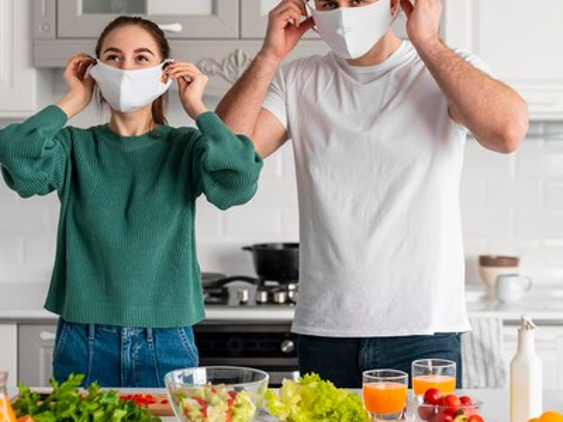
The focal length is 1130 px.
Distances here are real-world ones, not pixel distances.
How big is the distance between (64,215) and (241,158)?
0.37m

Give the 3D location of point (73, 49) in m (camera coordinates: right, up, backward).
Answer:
(-0.64, 0.50, -3.49)

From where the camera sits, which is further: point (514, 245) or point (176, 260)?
point (514, 245)

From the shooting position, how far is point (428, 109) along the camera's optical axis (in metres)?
2.32

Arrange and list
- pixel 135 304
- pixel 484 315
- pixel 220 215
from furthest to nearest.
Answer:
pixel 220 215 > pixel 484 315 > pixel 135 304

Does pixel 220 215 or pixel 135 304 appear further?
pixel 220 215

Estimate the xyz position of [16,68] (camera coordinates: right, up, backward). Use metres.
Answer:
(-0.83, 0.45, -3.52)

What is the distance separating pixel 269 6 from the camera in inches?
138

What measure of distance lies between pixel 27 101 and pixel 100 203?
142cm

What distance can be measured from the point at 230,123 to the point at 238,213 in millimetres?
1524

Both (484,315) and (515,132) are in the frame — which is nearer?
(515,132)

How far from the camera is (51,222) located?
389 cm

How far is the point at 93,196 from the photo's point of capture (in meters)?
2.22

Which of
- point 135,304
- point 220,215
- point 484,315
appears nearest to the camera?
point 135,304

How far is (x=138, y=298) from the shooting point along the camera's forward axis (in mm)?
2159

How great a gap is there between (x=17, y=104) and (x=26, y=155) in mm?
1415

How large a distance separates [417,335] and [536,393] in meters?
0.50

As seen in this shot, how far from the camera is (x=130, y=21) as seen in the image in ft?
7.57

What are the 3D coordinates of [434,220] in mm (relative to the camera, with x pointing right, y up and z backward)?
(302, -18, -2256)

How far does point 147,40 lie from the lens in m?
2.29

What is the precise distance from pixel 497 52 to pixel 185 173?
1581mm

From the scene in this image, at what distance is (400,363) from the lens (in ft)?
7.32

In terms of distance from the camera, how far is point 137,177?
224cm
